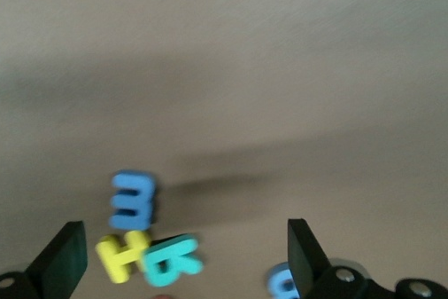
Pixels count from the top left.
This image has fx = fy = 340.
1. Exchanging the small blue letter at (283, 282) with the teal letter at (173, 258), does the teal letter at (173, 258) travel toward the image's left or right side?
Right
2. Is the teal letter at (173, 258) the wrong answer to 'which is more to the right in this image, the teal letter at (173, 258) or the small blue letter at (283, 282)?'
Yes
